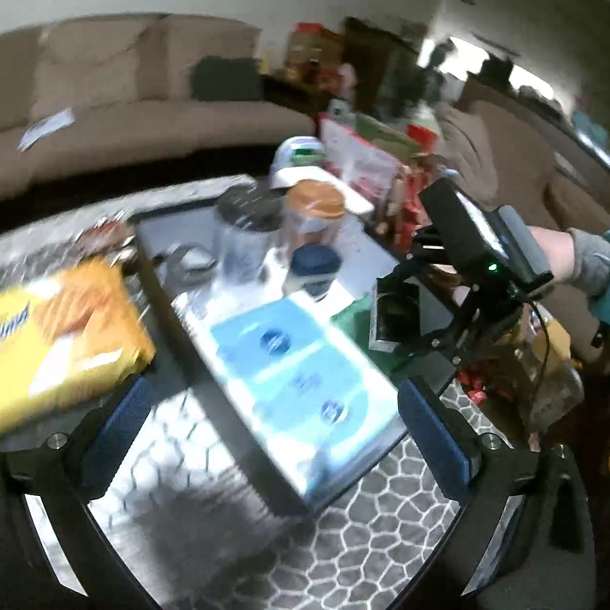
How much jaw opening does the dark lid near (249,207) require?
7.3cm

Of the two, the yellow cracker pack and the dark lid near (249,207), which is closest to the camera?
The yellow cracker pack

